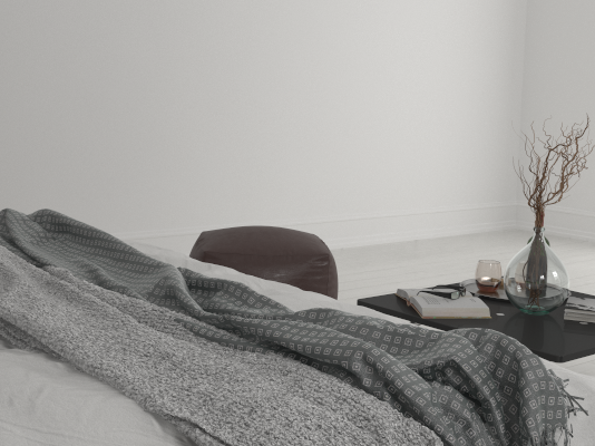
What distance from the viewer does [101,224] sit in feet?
16.8

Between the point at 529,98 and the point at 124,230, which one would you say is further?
the point at 529,98

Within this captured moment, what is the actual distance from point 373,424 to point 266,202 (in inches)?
174

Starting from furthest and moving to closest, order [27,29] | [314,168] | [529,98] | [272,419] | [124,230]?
[529,98], [314,168], [124,230], [27,29], [272,419]

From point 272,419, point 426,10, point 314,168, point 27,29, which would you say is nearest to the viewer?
point 272,419

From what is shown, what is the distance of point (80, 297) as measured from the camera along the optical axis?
2.10 meters

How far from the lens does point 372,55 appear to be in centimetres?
624

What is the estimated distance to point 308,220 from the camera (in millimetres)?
6059

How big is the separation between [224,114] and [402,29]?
1.54m

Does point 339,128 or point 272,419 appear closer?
point 272,419

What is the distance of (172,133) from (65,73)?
2.35ft

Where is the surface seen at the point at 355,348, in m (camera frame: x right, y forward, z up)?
(0.09, 1.60, -0.20)

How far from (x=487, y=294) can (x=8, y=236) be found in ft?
5.49

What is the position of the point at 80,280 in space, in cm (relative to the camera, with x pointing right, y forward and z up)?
(-49, 223, -13)

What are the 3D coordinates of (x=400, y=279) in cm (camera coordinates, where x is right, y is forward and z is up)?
(55, 537, -30)

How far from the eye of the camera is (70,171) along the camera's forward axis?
4954mm

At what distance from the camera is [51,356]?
186 cm

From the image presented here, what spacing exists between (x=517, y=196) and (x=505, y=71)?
950mm

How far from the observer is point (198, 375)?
164 centimetres

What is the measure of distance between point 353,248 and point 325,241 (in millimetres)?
221

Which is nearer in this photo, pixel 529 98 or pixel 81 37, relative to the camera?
pixel 81 37

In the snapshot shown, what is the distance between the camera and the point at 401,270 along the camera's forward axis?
5.62 m

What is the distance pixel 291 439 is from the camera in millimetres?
1377
